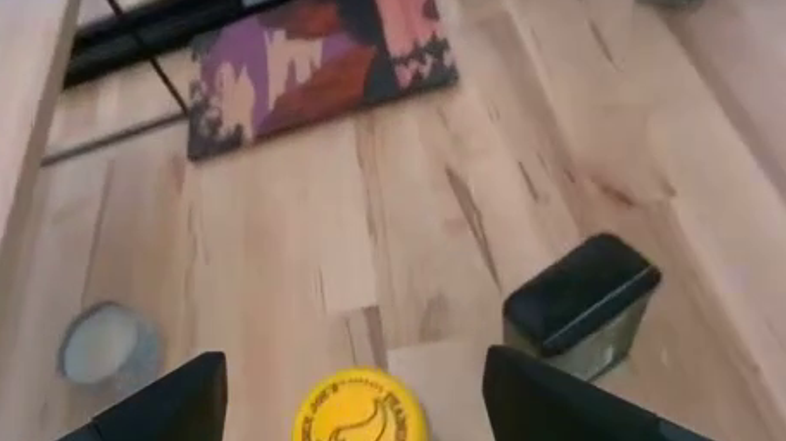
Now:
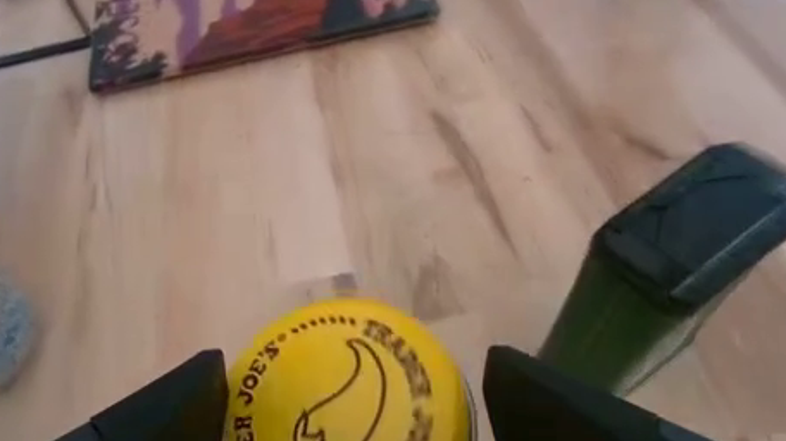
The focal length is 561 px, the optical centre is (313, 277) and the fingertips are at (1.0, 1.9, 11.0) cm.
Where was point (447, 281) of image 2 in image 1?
[446, 311]
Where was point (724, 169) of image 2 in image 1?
[595, 254]
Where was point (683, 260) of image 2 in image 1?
[554, 322]
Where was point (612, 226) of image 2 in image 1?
[516, 297]
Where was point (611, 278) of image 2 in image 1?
[515, 330]
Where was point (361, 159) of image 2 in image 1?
[389, 210]
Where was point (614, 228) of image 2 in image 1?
[517, 298]
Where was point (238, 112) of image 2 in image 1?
[299, 173]
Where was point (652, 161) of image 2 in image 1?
[621, 206]
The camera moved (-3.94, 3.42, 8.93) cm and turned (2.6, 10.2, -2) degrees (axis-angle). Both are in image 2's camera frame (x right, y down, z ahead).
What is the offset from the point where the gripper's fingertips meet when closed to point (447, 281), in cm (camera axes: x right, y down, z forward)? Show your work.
Match in image 1: (446, 311)
Lens distortion: small
Corrected for the turn = (446, 311) rotated by (-2.6, -10.2, 2) degrees = (342, 338)
Parallax in x = 342 - 447 = -105 px
Pixels from centre = 342 - 313 = 29 px
Depth = (focal length × move right - pixels from centre × move ahead) / parallax = (561 × (-3.94) - 29 × 8.93) / (-105) = (-2210.34 - 258.97) / (-105) = -2469.31 / (-105) = 23.5 cm
Right of the camera = (x - centre x) × depth / focal length = (447 - 313) × 23.5 / 561 = 5.6 cm
Down from the camera = (y - centre y) × depth / focal length = (281 - 277) × 23.5 / 561 = 0.2 cm
From the fingertips = (right, down, depth) - fingertips = (5.6, 0.2, 23.5) - (1.0, 1.9, 11.0) = (4.6, -1.7, 12.5) cm
Would closing now pinch that exact spot? no
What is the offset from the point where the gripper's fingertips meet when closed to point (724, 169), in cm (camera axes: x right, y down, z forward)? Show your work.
Match in image 1: (595, 254)
Lens distortion: small
Corrected for the turn = (595, 254) rotated by (-2.6, -10.2, 2) degrees = (479, 288)
Parallax in x = 479 - 724 = -245 px
Pixels from centre = 479 - 313 = 166 px
Depth = (focal length × move right - pixels from centre × move ahead) / parallax = (561 × (-3.94) - 166 × 8.93) / (-245) = (-2210.34 - 1482.38) / (-245) = -3692.72 / (-245) = 15.1 cm
Right of the camera ≈ 11.2 cm
Down from the camera ≈ -3.0 cm
From the fingertips = (right, down, depth) - fingertips = (11.2, -3.0, 15.1) - (1.0, 1.9, 11.0) = (10.2, -4.9, 4.1) cm
Would closing now pinch that exact spot? no
